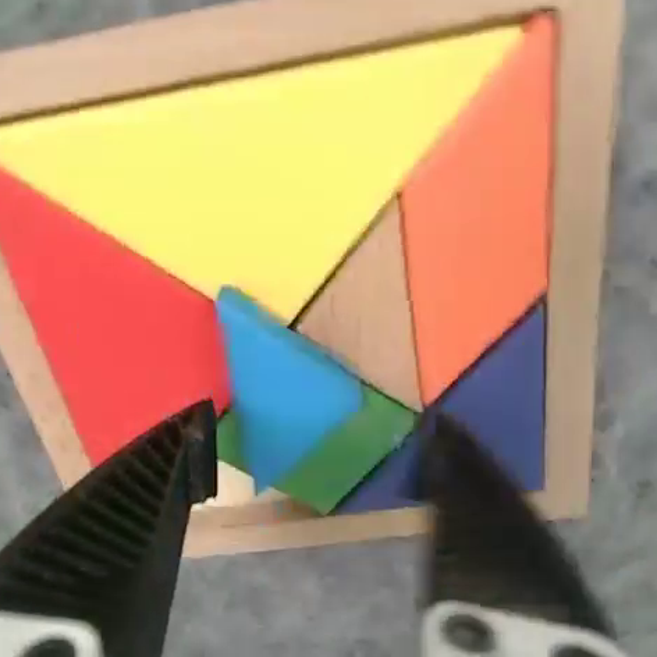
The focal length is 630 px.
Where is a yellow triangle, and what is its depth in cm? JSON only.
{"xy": [244, 183], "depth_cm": 12.4}
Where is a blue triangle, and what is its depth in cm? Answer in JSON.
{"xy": [293, 393], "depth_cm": 14.1}
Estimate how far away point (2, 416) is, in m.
0.16
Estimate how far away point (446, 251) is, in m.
0.13
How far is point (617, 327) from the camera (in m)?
0.15
